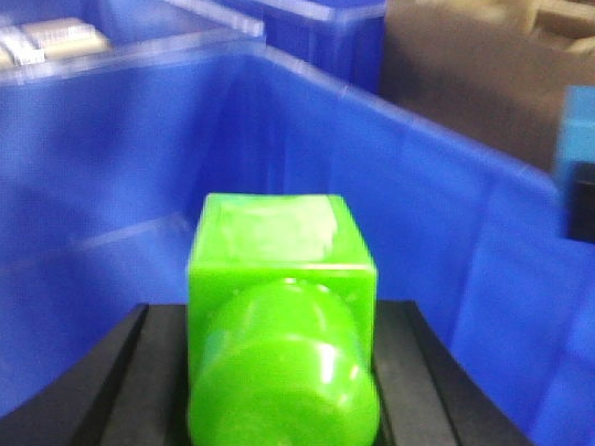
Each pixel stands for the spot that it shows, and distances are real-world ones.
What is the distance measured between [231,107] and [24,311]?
23.7cm

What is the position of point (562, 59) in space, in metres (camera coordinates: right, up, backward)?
(0.202, 0.126, -0.421)

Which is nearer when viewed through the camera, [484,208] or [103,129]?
[484,208]

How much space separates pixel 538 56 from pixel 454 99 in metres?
0.102

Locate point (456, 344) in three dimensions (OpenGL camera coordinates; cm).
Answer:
(10.1, -7.7, -36.1)

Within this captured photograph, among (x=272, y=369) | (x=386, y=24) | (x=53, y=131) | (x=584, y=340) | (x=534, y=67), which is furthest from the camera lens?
(x=386, y=24)

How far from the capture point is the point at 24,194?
0.404 metres

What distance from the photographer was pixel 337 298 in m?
0.089

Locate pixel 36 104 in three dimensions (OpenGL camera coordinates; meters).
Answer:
(-0.188, 0.086, -0.379)

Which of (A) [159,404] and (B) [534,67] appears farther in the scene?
(B) [534,67]

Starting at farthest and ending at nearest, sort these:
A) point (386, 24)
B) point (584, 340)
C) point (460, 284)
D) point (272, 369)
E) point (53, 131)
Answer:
point (386, 24) > point (53, 131) > point (460, 284) > point (584, 340) > point (272, 369)

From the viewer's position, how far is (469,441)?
7.2 centimetres

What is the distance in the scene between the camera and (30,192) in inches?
15.98

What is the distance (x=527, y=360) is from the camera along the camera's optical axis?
0.321m

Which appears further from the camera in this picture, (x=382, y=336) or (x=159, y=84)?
(x=159, y=84)

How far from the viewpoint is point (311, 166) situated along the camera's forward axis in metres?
0.434

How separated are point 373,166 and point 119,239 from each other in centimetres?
23.9

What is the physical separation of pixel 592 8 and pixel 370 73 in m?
0.306

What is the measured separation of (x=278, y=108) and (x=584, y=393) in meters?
0.289

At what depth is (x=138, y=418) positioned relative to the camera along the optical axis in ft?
0.265

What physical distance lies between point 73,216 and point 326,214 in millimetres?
383

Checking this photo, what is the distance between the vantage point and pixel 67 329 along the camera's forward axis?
15.83 inches

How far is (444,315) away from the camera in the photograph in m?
0.362
